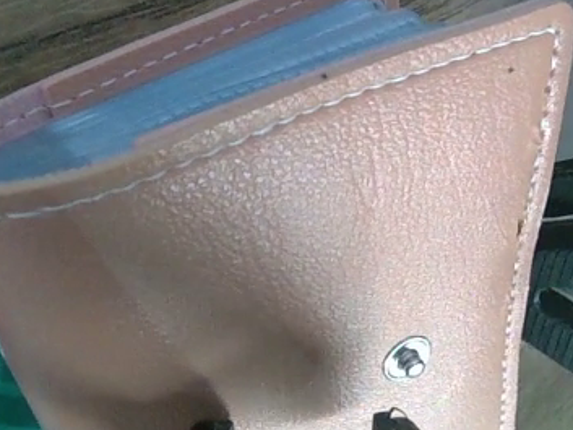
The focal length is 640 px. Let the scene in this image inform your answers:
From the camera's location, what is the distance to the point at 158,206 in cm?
6.9

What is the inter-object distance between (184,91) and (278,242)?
21mm

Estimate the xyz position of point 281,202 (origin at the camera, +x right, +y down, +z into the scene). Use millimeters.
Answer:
(-1, -2, 76)

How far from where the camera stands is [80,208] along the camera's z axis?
66 mm

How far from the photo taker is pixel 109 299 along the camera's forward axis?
2.89 inches

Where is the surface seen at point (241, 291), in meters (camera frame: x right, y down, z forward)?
(-0.006, 0.010, 0.080)

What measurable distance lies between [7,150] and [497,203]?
6.6 cm

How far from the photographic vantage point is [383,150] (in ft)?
0.257

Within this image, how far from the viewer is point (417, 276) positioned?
0.307 ft

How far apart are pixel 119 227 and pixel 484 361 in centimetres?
7.4

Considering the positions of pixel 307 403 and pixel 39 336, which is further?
pixel 307 403

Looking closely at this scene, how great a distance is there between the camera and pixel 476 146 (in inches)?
3.36

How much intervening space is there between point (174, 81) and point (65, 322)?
0.103ft

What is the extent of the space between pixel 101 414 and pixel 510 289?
0.068m

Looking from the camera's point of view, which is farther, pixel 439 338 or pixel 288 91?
pixel 439 338

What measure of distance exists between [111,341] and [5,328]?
1.2cm

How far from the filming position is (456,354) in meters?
0.108

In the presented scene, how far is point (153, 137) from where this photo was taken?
0.068 m

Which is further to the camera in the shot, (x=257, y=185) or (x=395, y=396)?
(x=395, y=396)

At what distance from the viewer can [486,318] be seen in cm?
10.7

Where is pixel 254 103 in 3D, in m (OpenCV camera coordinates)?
(-0.004, -0.012, 0.070)
